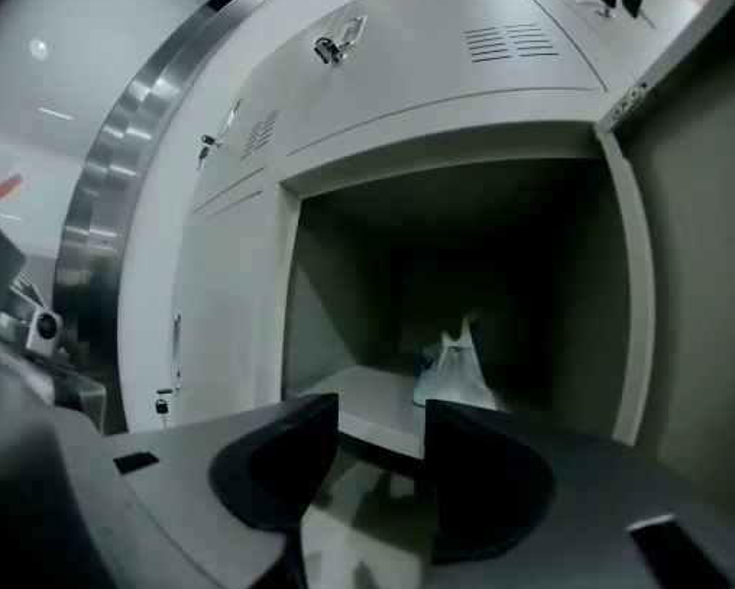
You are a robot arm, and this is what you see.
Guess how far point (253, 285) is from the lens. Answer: 188 mm
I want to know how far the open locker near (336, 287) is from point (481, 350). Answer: 339 mm
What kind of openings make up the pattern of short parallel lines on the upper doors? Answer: Slots
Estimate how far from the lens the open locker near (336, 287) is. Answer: 318 mm
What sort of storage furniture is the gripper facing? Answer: It is facing a bank of light grey metal lockers.
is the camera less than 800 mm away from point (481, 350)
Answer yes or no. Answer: yes
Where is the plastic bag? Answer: Inside the open locker
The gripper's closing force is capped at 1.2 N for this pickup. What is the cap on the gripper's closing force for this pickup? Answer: The closing force is capped at 1.2 N.
